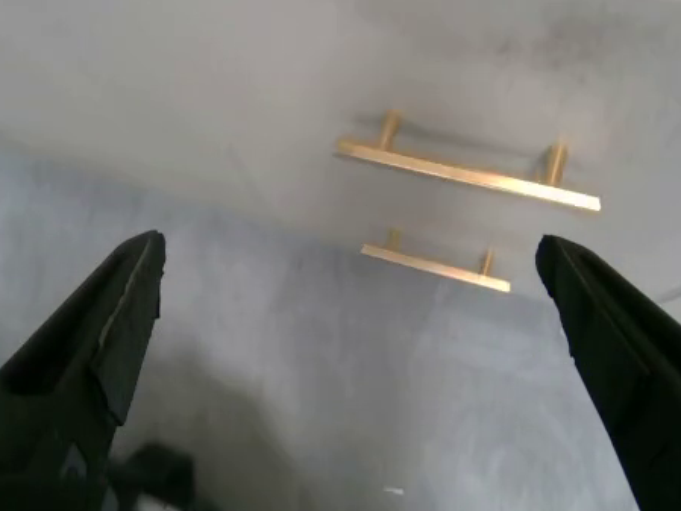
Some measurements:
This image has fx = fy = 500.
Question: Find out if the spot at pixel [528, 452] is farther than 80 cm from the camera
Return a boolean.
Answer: false

